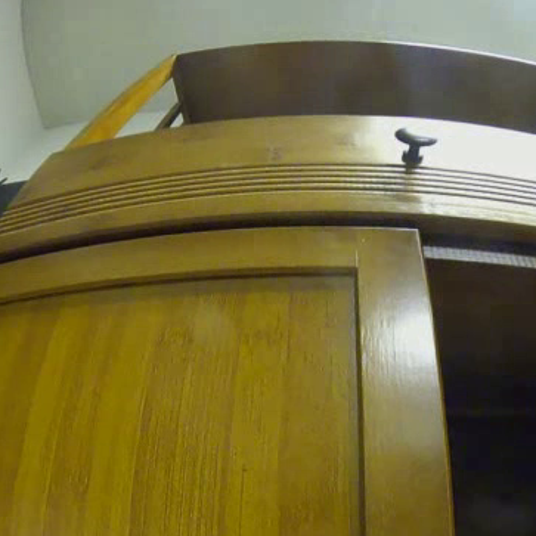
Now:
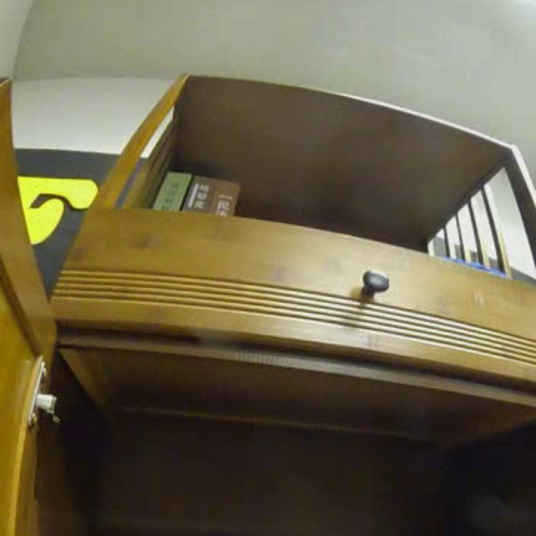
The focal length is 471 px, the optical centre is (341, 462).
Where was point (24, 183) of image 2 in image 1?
hidden
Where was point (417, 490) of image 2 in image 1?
out of view
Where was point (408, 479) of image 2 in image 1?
out of view
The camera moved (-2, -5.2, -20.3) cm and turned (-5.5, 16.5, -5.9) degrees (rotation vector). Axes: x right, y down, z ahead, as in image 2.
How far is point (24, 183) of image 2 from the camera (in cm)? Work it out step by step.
In image 1: hidden, so can't triangulate
Depth by eye ≈ 69.7 cm
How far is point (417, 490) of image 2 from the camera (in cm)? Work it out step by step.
In image 1: out of view, so can't triangulate
Depth by eye ≈ 77.1 cm
